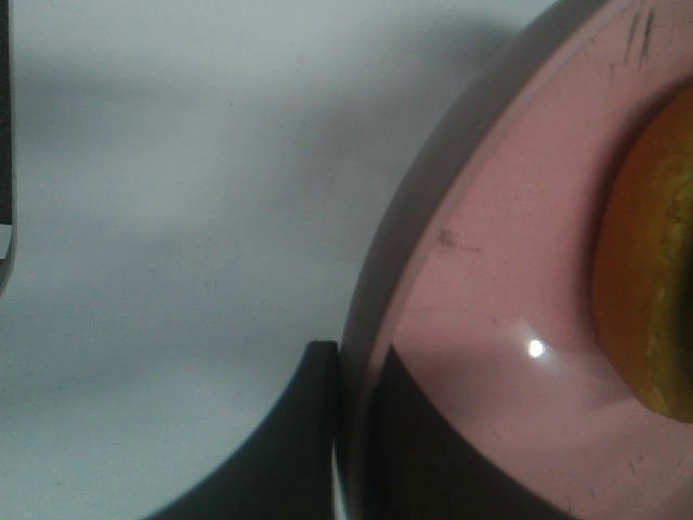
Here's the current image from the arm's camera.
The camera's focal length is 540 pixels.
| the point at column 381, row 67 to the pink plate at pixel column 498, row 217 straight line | 105 mm |
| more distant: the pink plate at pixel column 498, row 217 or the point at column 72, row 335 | The point at column 72, row 335 |
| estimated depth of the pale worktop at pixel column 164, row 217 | 192 mm |
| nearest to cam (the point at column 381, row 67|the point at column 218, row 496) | The point at column 218, row 496 |
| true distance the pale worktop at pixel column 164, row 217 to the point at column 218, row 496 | 143 mm |
